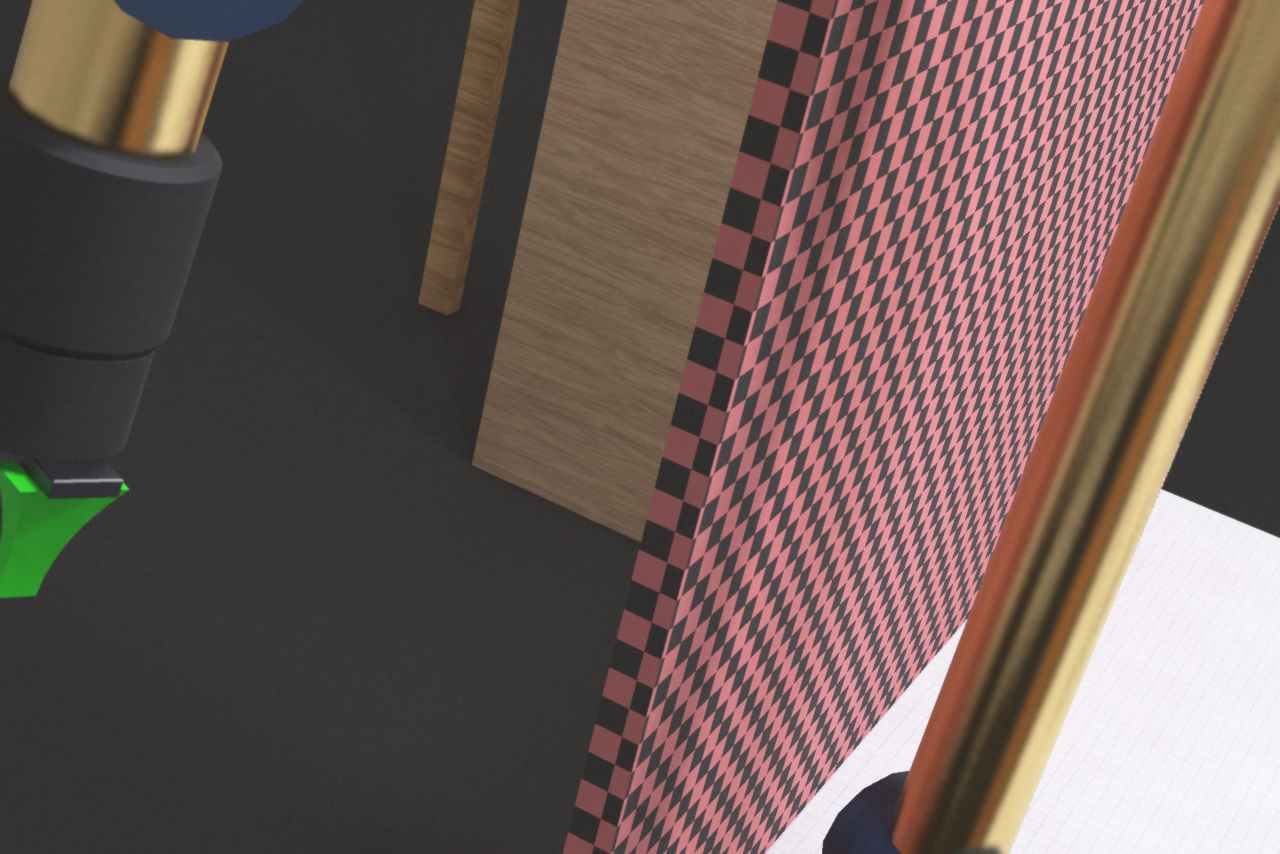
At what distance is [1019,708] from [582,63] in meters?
1.80

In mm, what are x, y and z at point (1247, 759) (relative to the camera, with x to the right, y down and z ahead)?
(371, 203, 1329)

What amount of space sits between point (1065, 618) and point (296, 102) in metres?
3.19

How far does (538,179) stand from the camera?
2.64 meters

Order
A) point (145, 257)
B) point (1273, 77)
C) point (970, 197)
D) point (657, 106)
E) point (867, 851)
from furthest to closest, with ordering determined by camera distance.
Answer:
point (657, 106) → point (970, 197) → point (867, 851) → point (1273, 77) → point (145, 257)

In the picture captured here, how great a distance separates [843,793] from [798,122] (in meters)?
0.56

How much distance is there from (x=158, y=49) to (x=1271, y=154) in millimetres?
403

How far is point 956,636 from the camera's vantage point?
4.542 feet

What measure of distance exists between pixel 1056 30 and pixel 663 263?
1.60 m

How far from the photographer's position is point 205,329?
301.1cm

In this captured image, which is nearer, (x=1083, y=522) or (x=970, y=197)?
(x=1083, y=522)

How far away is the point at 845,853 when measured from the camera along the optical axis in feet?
3.05

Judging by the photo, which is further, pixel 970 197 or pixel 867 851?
pixel 970 197

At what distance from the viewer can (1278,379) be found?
371.6 cm

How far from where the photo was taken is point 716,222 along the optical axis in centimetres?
254.7

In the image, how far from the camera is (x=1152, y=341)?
0.80 meters

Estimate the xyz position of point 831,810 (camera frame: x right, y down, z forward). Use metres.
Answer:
(0.104, 0.209, 1.189)

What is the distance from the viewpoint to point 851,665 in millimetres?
1150

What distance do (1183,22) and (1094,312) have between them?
518 mm

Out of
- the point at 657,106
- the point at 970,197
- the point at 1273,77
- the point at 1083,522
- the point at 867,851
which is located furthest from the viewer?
the point at 657,106

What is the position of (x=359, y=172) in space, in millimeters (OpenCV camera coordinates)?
(-469, -426, 3646)

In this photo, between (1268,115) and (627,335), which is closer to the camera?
(1268,115)

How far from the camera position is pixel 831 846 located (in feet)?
3.08
